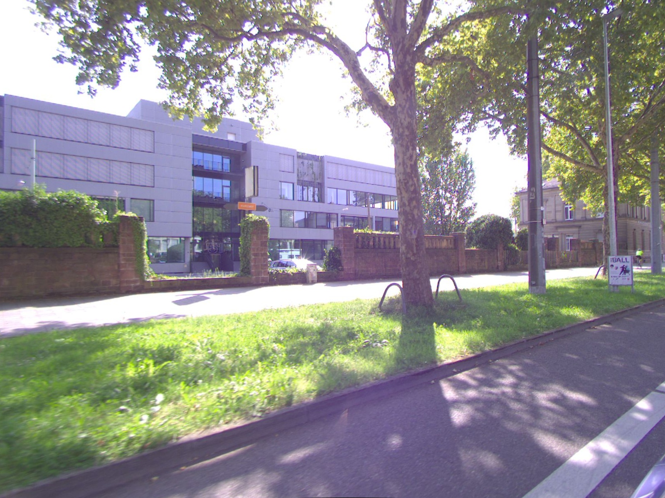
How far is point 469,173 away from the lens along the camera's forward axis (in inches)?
1747

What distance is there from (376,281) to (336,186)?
46424mm

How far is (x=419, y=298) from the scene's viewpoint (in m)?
9.16

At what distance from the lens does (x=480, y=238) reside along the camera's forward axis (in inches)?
1104

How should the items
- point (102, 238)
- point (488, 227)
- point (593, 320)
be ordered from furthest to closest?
point (488, 227), point (102, 238), point (593, 320)

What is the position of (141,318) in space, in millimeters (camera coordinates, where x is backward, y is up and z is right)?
(-8735, -1395, -3928)

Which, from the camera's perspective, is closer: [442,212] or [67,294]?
[67,294]

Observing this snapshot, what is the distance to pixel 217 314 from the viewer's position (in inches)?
349

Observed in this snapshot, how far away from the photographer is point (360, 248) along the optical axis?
20311mm

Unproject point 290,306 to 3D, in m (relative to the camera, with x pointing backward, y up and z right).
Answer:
(-9.84, -1.30, -0.98)

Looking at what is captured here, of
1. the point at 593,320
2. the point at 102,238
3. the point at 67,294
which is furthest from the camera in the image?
the point at 102,238

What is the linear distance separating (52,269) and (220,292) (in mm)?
4848

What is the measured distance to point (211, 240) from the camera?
5424 centimetres

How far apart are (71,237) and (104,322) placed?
6.59 m

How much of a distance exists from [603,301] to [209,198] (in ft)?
160

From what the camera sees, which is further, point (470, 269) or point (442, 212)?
point (442, 212)

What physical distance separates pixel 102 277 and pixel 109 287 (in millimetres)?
380

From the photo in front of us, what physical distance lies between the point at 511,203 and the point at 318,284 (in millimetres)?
64917

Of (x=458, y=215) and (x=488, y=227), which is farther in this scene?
(x=458, y=215)

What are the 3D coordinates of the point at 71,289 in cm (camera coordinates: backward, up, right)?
(-1290, -118, -791)

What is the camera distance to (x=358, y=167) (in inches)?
2611

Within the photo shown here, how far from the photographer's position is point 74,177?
42545 mm

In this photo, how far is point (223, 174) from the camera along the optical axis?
182 feet
